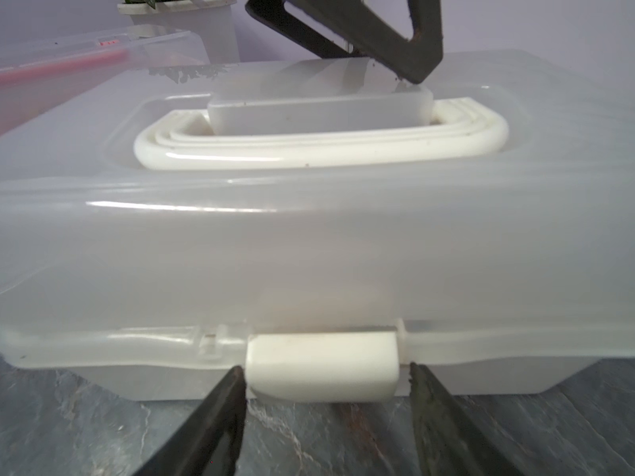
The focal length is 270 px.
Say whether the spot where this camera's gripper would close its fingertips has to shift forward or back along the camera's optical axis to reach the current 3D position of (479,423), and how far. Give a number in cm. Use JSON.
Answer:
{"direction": "forward", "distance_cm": 4.1}

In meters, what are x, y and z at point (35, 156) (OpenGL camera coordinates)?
(-0.096, 0.026, -0.093)

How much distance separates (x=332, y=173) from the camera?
0.08 meters

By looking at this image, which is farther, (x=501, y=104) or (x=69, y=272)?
(x=501, y=104)

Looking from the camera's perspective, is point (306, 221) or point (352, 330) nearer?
point (306, 221)

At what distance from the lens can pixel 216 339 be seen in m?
0.10

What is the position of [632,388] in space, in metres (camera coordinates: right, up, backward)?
(0.170, -0.076, -0.141)

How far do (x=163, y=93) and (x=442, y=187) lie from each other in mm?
135

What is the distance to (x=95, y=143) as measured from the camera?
9.8cm

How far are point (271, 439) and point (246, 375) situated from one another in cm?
7.3

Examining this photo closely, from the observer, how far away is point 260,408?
0.15 m

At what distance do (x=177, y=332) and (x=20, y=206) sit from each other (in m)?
0.06

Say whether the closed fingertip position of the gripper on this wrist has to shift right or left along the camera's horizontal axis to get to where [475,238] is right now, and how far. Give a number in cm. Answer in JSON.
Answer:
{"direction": "right", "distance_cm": 4.2}

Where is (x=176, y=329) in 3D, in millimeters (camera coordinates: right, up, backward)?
(-51, -31, -98)

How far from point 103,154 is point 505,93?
15.9cm

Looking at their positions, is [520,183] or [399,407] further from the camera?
[399,407]

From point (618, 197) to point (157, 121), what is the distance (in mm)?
160

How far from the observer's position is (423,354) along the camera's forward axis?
103 mm

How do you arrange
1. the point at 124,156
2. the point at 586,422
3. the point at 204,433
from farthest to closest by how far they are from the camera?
1. the point at 586,422
2. the point at 124,156
3. the point at 204,433

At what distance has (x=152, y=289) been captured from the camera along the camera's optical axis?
85 millimetres

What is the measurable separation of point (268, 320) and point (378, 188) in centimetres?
5.5

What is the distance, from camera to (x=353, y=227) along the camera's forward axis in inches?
2.91

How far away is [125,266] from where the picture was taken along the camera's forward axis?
0.08 metres

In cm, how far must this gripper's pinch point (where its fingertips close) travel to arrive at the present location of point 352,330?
2.0

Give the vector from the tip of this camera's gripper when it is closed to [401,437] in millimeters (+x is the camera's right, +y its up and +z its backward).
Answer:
(40, -46, -40)

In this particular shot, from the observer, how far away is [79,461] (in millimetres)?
144

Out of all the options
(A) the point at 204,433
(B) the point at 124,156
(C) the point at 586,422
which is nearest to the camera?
(A) the point at 204,433
